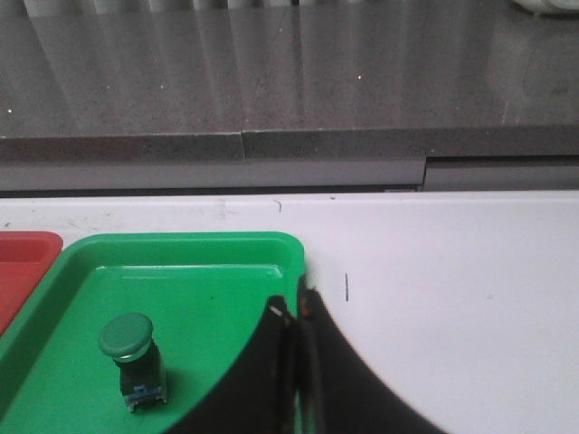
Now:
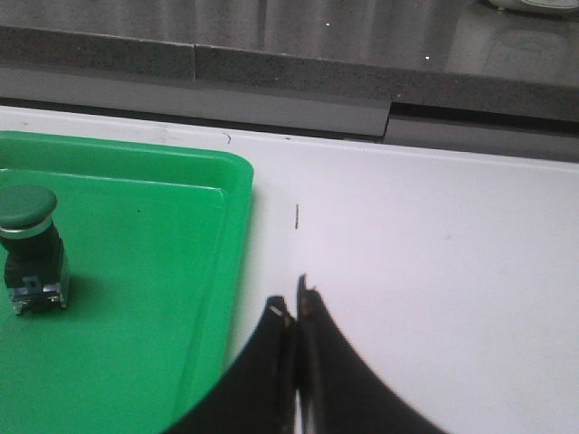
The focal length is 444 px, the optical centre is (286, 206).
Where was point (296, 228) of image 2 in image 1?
[347, 300]
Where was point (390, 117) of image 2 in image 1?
[427, 166]
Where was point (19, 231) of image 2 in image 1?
[129, 355]
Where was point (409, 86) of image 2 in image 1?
[441, 142]
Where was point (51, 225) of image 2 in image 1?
[151, 343]
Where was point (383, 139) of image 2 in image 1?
[422, 186]
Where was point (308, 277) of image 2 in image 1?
[361, 352]
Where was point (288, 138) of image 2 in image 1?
[333, 198]
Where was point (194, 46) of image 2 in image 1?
[240, 133]
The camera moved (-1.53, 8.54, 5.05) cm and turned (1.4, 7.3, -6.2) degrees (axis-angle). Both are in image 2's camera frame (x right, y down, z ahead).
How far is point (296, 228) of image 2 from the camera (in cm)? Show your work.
Match in image 1: (347, 300)
Lens distortion: small
With the camera's turn undone = (347, 300) rotated by (-1.4, -7.3, 6.2) degrees = (279, 314)
Shift in y = 314 − 228 = 86 px
Pixels from centre = 314 − 206 = 108 px
Depth = (focal length × move down − pixels from centre × move ahead) ÷ shift = (444 × 8.54 − 108 × 5.05) ÷ 86 = (3791.76 − 545.4) ÷ 86 = 3246.36 ÷ 86 = 37.7 cm
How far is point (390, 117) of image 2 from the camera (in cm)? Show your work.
Match in image 1: (427, 166)
Lens distortion: small
With the camera's turn undone = (427, 166) rotated by (-1.4, -7.3, 6.2) degrees = (370, 190)
Shift in y = 190 − 117 = 73 px
Pixels from centre = 190 − 206 = -16 px
Depth = (focal length × move down − pixels from centre × move ahead) ÷ shift = (444 × 8.54 − (-16) × 5.05) ÷ 73 = (3791.76 − (-80.8)) ÷ 73 = 3872.56 ÷ 73 = 53.0 cm
